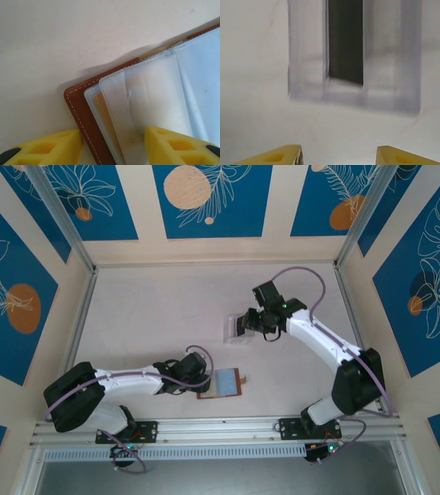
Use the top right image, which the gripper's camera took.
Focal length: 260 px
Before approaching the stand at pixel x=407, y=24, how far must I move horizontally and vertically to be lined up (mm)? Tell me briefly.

About 55 mm to the right and 6 mm up.

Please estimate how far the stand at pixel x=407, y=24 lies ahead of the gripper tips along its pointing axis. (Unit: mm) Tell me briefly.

The stand at pixel x=407, y=24: 136 mm.

